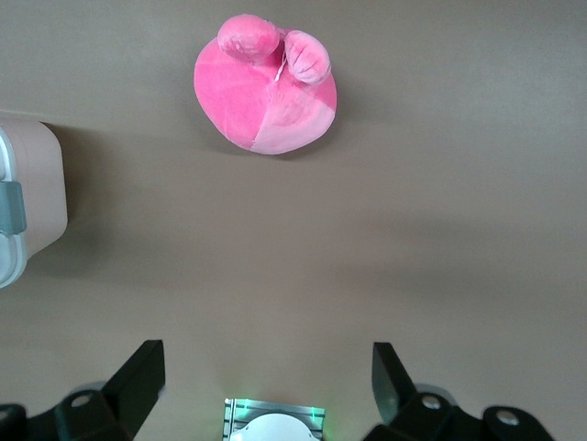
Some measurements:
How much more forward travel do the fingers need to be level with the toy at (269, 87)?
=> Approximately 9.4 inches.
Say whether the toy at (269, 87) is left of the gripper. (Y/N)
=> Y.
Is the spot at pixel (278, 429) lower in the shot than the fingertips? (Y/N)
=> Y.
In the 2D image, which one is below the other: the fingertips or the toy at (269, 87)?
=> The fingertips.
